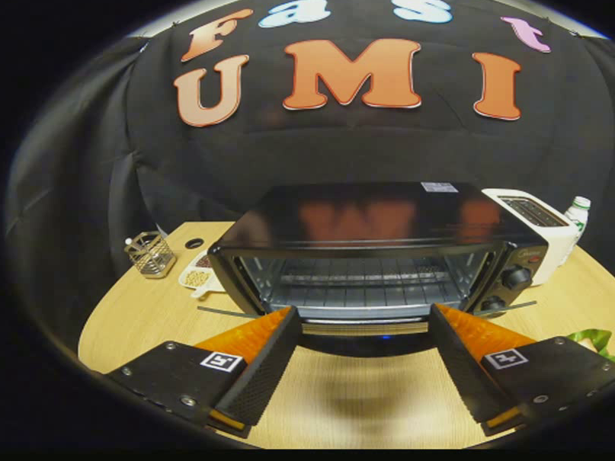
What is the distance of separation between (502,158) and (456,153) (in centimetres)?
14.2

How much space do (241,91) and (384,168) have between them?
47.0 cm

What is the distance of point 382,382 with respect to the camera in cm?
24.7

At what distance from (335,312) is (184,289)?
35.5cm

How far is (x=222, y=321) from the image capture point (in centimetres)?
39.4

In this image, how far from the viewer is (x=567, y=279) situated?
28.7 cm

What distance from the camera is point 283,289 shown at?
1.262 ft

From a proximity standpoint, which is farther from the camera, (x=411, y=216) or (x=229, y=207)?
(x=229, y=207)

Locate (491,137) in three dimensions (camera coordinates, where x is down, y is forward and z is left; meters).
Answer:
(-0.284, 0.473, -0.462)

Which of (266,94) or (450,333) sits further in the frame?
(266,94)

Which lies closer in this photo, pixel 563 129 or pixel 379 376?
pixel 379 376

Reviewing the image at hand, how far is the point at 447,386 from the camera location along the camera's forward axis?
0.696 feet

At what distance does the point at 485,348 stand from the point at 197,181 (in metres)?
0.875

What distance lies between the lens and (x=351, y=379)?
10.30 inches

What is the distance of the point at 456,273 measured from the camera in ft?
0.983

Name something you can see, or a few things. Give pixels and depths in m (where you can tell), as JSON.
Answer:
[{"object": "pale wooden table", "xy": [359, 399], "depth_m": 0.230}, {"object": "glass door", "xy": [366, 262]}]

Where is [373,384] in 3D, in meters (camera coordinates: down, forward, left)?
(0.221, 0.247, -0.067)

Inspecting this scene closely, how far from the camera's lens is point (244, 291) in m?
0.296
